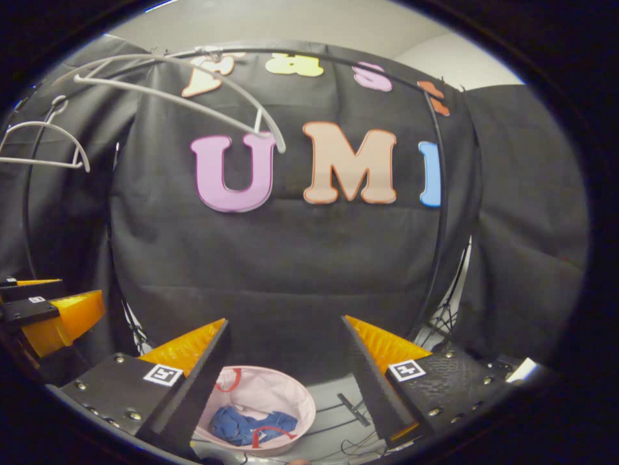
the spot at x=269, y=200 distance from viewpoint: 25in
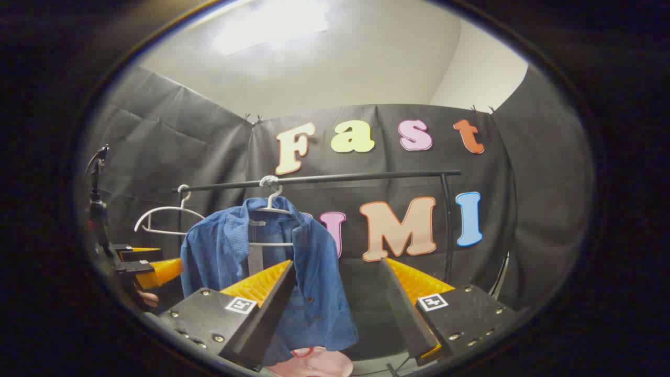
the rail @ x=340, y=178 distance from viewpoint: 16in
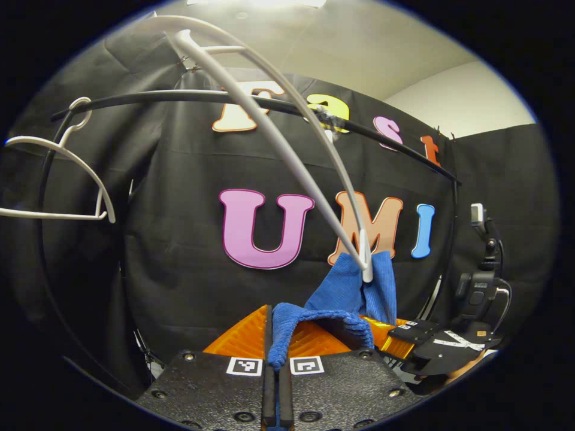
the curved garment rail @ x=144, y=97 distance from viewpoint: 5in
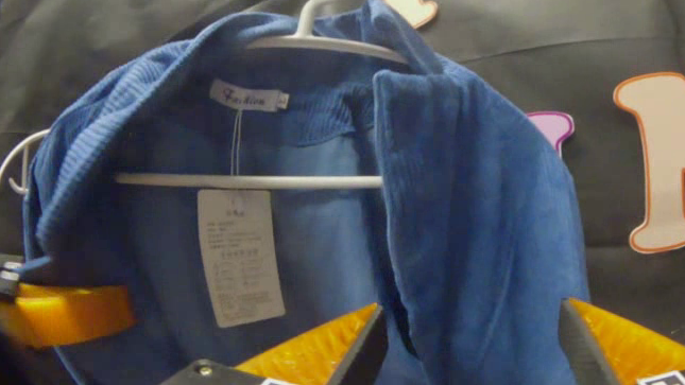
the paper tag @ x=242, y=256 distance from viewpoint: 8in
